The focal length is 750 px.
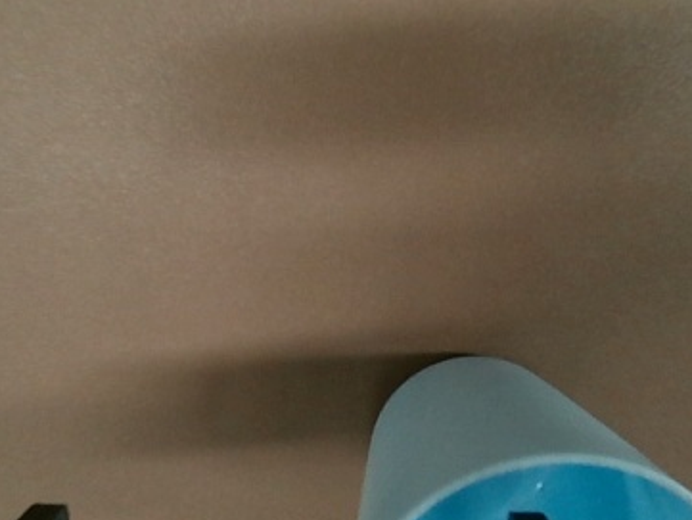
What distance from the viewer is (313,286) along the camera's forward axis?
20.6cm

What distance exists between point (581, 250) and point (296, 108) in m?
0.087

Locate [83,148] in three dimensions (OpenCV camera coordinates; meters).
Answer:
(-0.070, -0.030, 0.197)

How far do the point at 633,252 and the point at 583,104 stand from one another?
43 mm

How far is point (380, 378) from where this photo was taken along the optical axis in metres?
0.212

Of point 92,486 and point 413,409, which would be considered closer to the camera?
point 413,409

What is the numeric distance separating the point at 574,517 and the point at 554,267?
0.069 metres

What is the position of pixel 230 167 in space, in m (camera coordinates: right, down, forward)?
(-0.031, -0.025, 0.200)

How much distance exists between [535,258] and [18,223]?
142 millimetres

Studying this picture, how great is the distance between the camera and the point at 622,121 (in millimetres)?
200

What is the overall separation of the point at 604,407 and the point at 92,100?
0.167 metres

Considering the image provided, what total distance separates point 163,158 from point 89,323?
51mm

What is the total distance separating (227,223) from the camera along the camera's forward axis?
202mm

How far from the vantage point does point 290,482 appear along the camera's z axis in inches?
8.58

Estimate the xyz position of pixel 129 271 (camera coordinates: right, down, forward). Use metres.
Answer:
(-0.060, 0.003, 0.204)

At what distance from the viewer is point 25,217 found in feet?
0.658

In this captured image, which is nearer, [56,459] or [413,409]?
[413,409]

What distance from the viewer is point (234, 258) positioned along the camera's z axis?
8.04 inches

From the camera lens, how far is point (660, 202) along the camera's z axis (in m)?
0.204

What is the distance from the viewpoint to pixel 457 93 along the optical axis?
19.7 centimetres

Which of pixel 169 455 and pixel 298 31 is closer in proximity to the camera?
pixel 298 31
